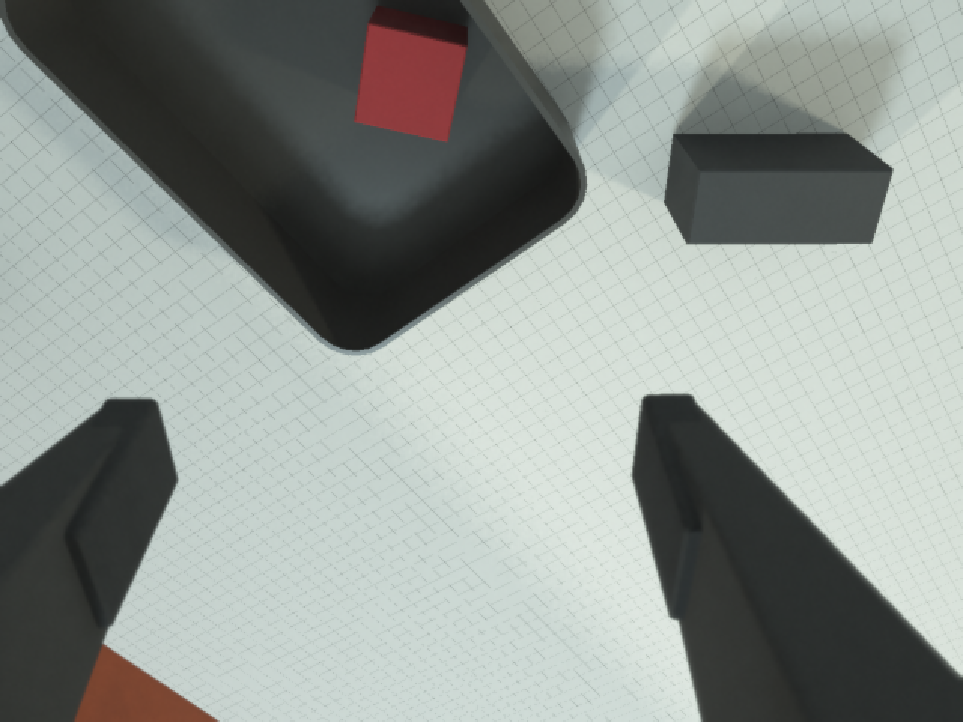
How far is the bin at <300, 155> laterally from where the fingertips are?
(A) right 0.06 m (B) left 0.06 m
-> (B)
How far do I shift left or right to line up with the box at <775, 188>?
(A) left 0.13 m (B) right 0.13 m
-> (B)
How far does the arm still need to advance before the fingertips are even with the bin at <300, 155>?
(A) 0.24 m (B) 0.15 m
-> (A)
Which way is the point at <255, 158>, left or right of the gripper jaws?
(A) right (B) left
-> (B)
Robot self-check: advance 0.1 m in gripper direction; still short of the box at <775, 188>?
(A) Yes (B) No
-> (A)
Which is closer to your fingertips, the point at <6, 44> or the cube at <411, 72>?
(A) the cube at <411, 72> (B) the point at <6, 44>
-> (A)
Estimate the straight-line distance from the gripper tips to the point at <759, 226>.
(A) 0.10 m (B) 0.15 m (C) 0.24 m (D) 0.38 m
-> (C)
